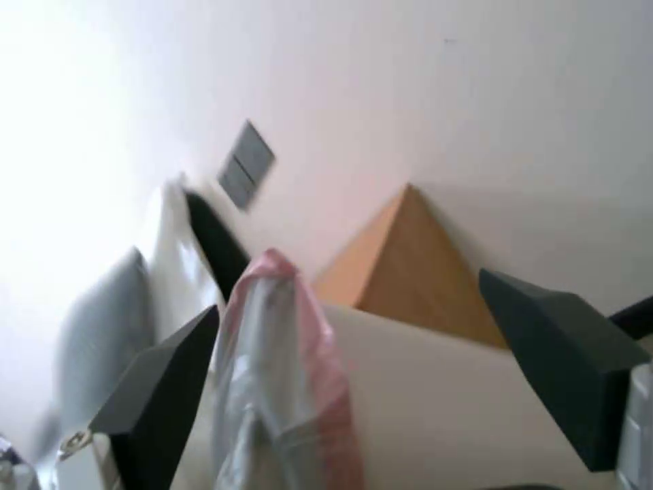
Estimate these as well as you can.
| far object the spot at x=152, y=127 vs the spot at x=359, y=115 | the spot at x=152, y=127 |
| nearest pick (the spot at x=430, y=151, the spot at x=571, y=24) | the spot at x=571, y=24 |
| the spot at x=460, y=294 range from camera | 60.0 cm |
| the spot at x=152, y=127 ↔ the spot at x=460, y=294 distance | 85.0 cm |
| the spot at x=525, y=81 depth estimate | 52.9 cm |
| real distance the spot at x=571, y=24 to the spot at x=525, y=81 | 7.6 cm |
| point-to-point distance the spot at x=437, y=112–the spot at x=359, y=115 | 15.0 cm |
| the spot at x=437, y=112 depth | 60.2 cm |
